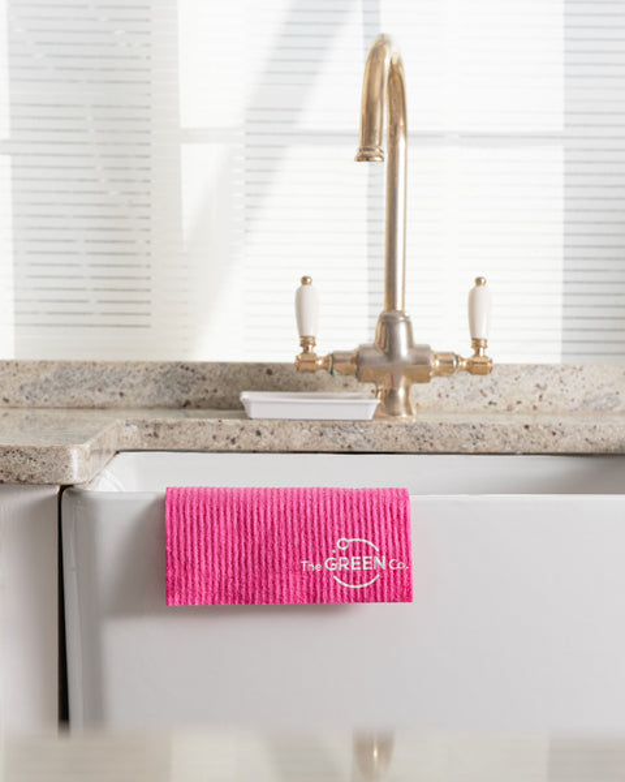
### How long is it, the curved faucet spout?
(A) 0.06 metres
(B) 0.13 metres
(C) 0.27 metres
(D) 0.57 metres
C

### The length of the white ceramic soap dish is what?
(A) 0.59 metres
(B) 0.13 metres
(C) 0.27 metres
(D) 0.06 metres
B

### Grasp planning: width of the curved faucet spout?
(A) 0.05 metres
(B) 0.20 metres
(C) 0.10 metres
A

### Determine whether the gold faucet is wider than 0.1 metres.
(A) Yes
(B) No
A

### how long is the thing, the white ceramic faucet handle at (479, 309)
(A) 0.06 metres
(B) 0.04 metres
A

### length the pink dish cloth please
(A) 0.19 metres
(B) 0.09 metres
A

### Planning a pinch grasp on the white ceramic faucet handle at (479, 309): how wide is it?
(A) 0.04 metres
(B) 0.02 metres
B

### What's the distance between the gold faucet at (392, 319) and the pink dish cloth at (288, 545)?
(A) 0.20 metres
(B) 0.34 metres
B

